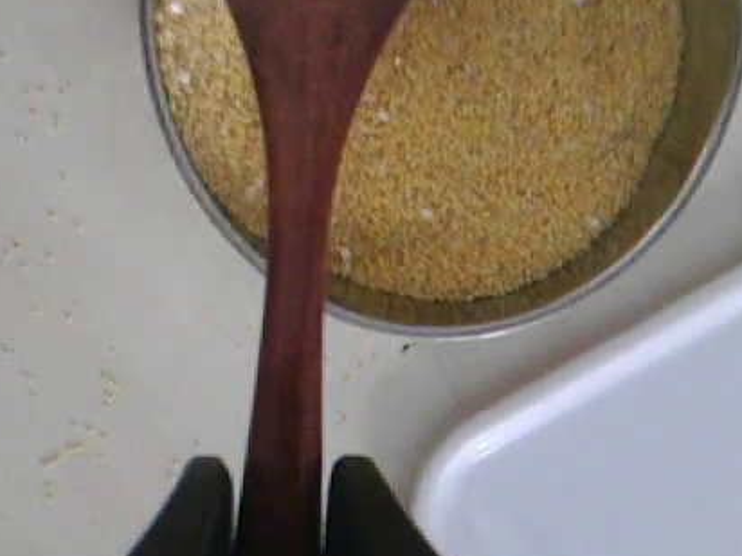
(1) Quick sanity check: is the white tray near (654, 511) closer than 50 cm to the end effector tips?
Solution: Yes
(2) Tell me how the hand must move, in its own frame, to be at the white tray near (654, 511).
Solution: Right 12.8 cm, down 10.6 cm, forward 15.4 cm
